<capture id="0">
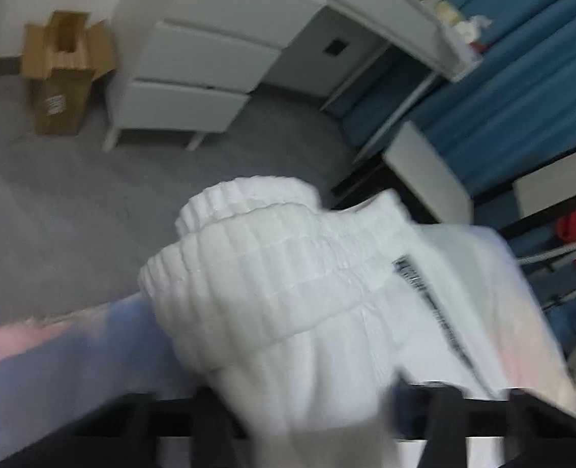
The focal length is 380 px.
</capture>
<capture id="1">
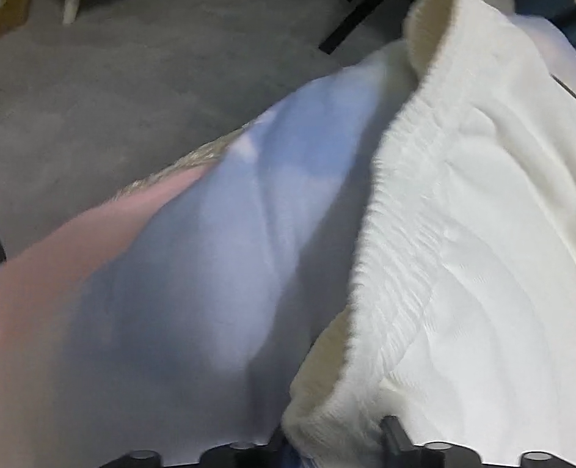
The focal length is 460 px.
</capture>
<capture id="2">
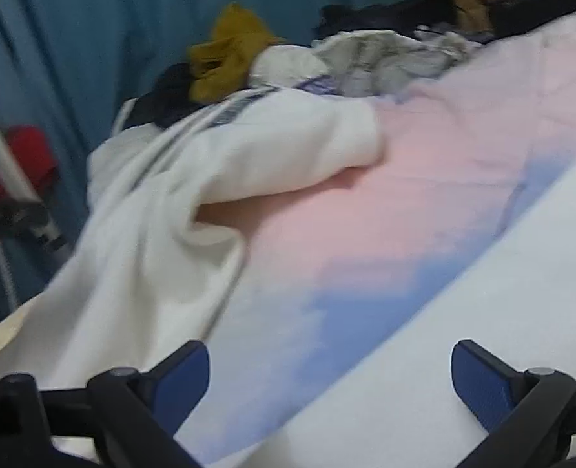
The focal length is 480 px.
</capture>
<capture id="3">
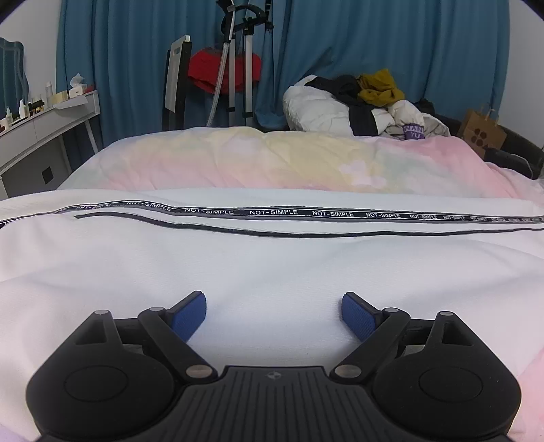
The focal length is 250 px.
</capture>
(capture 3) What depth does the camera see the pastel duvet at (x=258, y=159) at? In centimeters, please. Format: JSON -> {"estimate_cm": 37.2}
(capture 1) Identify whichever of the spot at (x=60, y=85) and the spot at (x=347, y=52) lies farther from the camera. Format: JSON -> {"estimate": "spot at (x=347, y=52)"}
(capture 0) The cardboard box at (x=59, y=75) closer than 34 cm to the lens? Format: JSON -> {"estimate": false}
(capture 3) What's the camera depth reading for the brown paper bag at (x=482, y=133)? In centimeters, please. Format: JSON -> {"estimate_cm": 111.9}
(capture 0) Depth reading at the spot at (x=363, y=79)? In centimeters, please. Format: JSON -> {"estimate_cm": 176.7}
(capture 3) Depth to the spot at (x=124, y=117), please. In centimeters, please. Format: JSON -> {"estimate_cm": 129.1}
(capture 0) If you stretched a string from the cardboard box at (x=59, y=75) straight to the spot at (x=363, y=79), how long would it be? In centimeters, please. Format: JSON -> {"estimate_cm": 141.7}
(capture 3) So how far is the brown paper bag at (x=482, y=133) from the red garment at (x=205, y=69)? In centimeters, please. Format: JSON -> {"estimate_cm": 169.1}
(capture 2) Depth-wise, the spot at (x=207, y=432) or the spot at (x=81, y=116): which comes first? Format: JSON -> {"estimate": "spot at (x=207, y=432)"}
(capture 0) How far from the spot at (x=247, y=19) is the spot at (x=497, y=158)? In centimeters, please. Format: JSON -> {"estimate_cm": 115.5}
